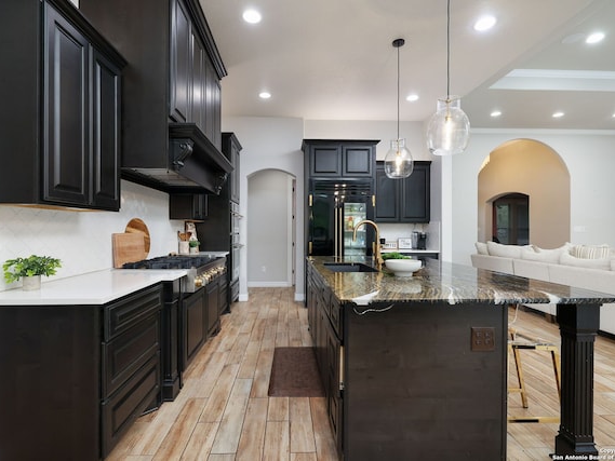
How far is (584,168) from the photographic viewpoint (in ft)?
22.9

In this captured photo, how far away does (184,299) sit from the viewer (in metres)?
2.49

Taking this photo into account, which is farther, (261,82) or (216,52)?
(261,82)

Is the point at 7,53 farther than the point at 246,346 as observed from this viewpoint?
No

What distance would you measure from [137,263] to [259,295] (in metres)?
3.68

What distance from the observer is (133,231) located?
2.89m

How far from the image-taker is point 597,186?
6965 millimetres

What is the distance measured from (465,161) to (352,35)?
14.8 ft

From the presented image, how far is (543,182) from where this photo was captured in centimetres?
764

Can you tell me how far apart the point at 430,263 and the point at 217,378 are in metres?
2.18

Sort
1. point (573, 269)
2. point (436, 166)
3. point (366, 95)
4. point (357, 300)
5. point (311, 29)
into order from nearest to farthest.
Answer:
1. point (357, 300)
2. point (311, 29)
3. point (573, 269)
4. point (366, 95)
5. point (436, 166)

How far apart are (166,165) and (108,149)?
36 cm

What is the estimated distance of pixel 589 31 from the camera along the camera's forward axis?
3624 millimetres

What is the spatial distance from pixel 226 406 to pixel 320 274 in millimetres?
1126

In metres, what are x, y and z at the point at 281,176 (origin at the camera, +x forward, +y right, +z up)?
(7.10, -0.57, 1.18)

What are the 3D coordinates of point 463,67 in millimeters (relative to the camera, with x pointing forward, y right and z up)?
(3896, 1831, 1923)

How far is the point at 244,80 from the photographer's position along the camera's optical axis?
13.8 feet

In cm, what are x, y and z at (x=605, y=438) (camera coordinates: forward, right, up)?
(193, 172, -120)

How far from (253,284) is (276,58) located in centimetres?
474

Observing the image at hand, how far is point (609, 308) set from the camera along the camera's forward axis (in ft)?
11.5

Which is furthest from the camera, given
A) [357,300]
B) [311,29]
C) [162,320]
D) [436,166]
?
[436,166]

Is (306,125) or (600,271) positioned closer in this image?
(600,271)

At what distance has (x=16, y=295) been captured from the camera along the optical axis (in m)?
1.51
